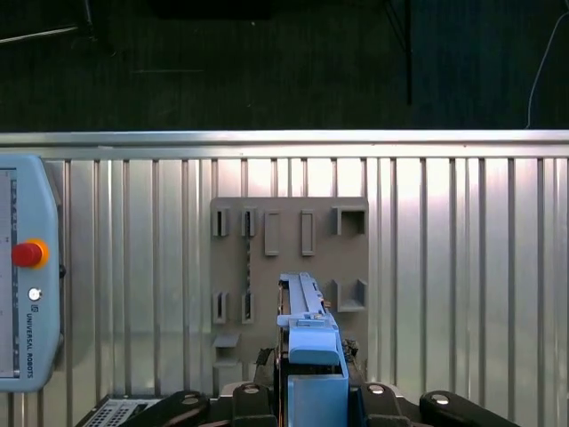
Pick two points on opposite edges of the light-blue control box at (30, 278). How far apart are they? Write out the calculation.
Actual size ≈ 28.9 cm
Endpoints: (30, 155), (30, 391)
Size in the image = 391 − 155 = 236 px
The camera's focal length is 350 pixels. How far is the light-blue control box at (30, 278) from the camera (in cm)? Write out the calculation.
Depth = focal length × actual size ÷ size in the image = 350 × 28.9 ÷ 236 = 42.9 cm
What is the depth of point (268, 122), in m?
1.270
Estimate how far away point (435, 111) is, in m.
1.284
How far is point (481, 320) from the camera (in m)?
0.469
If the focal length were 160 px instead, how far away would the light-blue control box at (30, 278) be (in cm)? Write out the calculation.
Depth = focal length × actual size ÷ size in the image = 160 × 28.9 ÷ 236 = 19.6 cm
